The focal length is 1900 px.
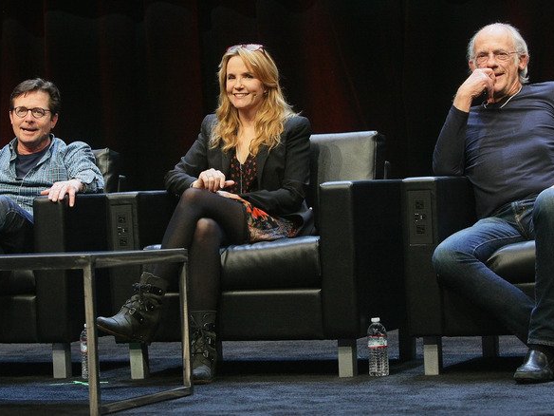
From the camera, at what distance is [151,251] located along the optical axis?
4.62 m

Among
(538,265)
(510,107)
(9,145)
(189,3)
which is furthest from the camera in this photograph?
(189,3)

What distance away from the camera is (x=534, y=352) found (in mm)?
5147

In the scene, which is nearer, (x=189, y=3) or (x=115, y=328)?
(x=115, y=328)

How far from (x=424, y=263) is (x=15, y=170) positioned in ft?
7.28

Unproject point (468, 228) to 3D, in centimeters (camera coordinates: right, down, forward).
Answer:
(58, 6, 582)

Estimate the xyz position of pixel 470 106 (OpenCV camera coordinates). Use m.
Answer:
(0.62, -0.33, 6.16)

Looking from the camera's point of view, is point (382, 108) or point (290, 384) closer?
point (290, 384)

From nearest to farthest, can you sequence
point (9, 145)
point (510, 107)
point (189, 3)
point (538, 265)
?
point (538, 265), point (510, 107), point (9, 145), point (189, 3)

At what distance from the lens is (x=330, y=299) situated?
5.77 m

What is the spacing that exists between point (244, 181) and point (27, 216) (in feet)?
2.59

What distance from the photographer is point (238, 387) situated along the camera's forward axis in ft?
18.0

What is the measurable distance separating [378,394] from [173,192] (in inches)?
74.3

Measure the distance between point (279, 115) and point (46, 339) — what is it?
1.19 meters

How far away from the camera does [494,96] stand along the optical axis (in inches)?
252

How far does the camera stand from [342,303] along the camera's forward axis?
18.8ft

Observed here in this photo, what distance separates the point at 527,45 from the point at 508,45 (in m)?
1.78

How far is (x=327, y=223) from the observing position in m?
5.78

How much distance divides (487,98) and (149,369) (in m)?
1.47

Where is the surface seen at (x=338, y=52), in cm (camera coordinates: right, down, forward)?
(28, -72, 882)

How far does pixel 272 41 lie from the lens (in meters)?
8.93

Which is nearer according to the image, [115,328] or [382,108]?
[115,328]

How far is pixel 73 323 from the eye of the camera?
634cm
